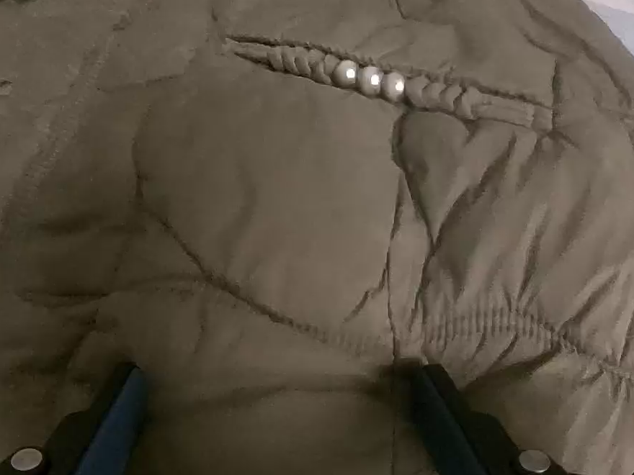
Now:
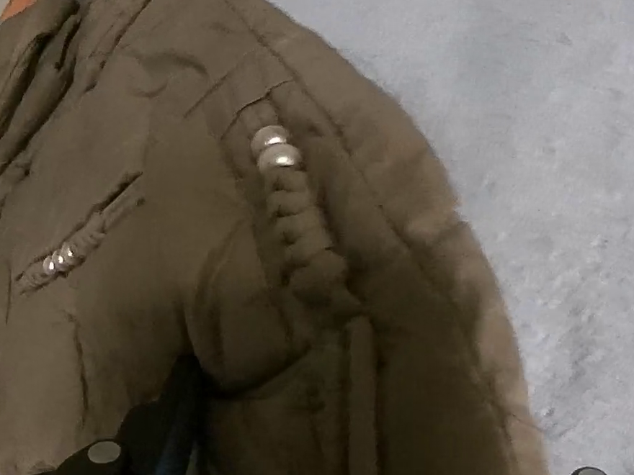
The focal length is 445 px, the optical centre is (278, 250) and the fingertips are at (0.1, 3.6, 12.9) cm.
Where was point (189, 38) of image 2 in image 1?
[604, 47]
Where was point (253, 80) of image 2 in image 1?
out of view
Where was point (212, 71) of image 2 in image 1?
out of view
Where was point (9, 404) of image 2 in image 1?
[145, 158]
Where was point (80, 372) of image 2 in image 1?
[391, 229]
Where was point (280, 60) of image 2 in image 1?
out of view
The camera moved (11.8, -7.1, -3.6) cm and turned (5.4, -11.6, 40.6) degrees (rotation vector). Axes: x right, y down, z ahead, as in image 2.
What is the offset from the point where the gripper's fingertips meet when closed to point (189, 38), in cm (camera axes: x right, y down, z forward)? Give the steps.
Same point in image 1: (604, 47)
Lens distortion: too large to triangulate
Estimated depth ~ 17.0 cm
Right of the camera ~ -3.8 cm
Down from the camera ~ -9.0 cm
From the fingertips = (right, down, depth) - fingertips = (-3.8, -9.0, 17.0) - (0.1, 3.6, 12.9) = (-3.9, -12.6, 4.1) cm
Between the fingers? no
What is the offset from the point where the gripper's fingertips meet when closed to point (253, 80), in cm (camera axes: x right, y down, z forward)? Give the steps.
Same point in image 1: out of view, so can't triangulate
Estimated depth ~ 13.2 cm
Right of the camera ~ -0.8 cm
Down from the camera ~ -5.3 cm
From the fingertips = (right, down, depth) - fingertips = (-0.8, -5.3, 13.2) - (0.1, 3.6, 12.9) = (-0.9, -8.9, 0.3) cm
Between the fingers? no
